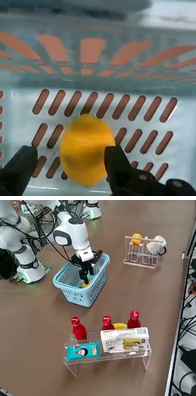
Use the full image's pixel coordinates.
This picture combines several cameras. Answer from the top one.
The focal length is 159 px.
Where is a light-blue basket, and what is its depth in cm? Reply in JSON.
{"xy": [85, 49], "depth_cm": 7.9}
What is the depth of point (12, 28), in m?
0.06
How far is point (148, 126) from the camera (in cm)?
21.7
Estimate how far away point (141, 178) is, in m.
0.09
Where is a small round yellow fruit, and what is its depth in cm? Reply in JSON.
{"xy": [86, 149], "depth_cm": 16.4}
